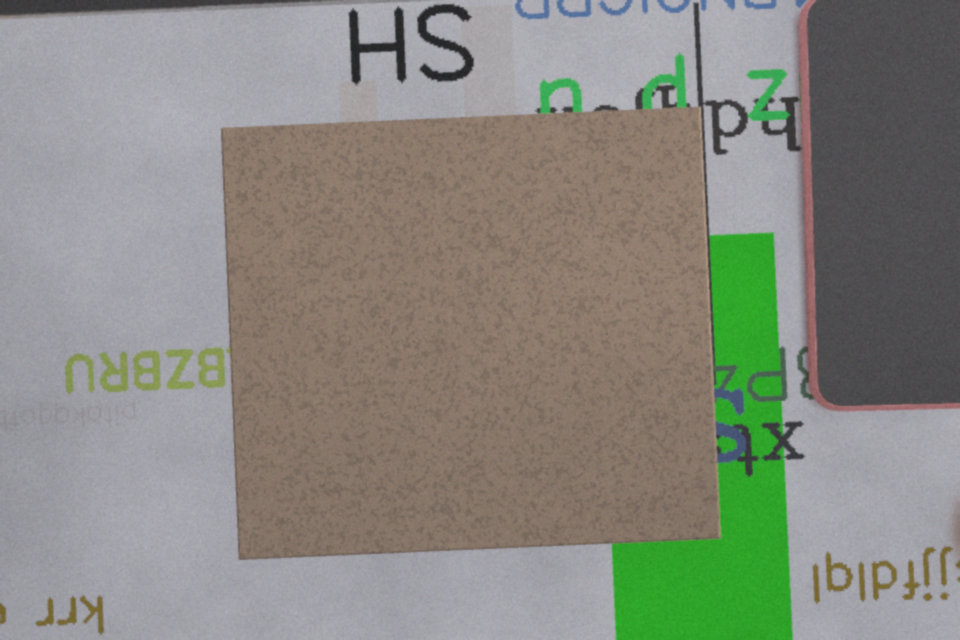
Query: the depth at the box at 470,333 (cm)? A rough figure will do.
Result: 67 cm.
Query: depth from camera for the surface at 632,318
In cm, please. A rough figure will do.
Result: 67 cm.
Query: What is the depth value of the surface at 340,79 (cm)? A rough figure will do.
Result: 73 cm.
